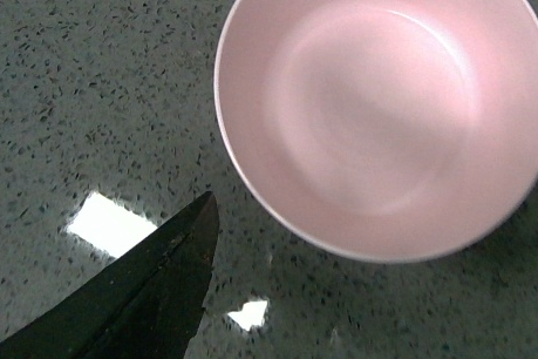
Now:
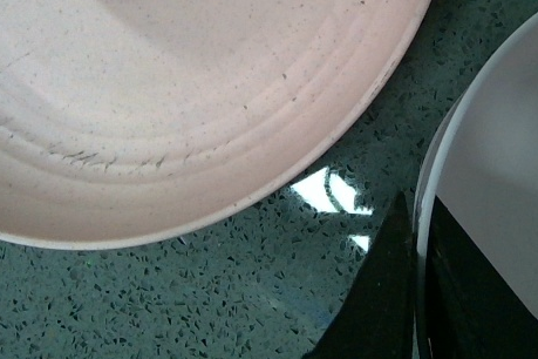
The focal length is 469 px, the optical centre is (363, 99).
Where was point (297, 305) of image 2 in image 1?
out of view
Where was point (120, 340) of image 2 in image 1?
out of view
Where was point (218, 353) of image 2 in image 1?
out of view
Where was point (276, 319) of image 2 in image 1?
out of view
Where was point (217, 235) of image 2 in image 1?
out of view
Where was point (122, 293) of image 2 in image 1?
out of view
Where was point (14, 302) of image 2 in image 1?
out of view
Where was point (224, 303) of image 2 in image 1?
out of view
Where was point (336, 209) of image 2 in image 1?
out of view
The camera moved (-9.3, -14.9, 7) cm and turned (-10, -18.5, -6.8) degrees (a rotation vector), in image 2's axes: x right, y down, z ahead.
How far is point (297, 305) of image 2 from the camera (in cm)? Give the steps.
Match in image 1: out of view, so can't triangulate
Depth: about 15.6 cm
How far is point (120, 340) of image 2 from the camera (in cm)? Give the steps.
Match in image 1: out of view, so can't triangulate
Depth: about 16.1 cm
